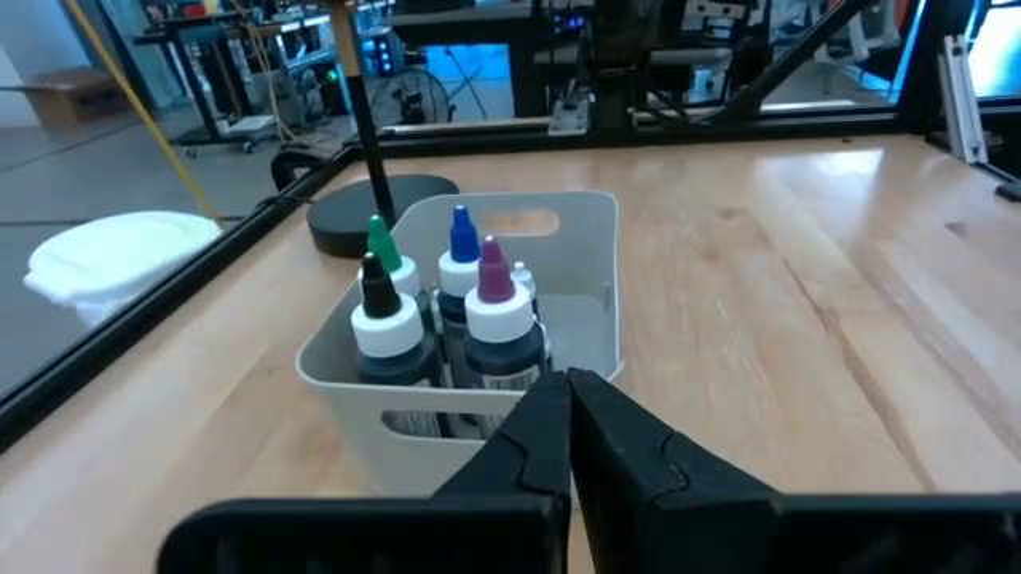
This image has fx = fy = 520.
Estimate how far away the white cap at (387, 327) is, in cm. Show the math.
Real size ≈ 2.6 cm
Opposite edges: (354, 337), (420, 318)
Size in the image = √((420 − 354)² + (337 − 318)²) = 69 px
Distance = focal length × real size ÷ size in the image = 520 × 2.6 ÷ 69 = 19.6 cm
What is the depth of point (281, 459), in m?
0.28
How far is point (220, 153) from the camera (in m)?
3.96
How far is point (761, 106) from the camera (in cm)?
70.7
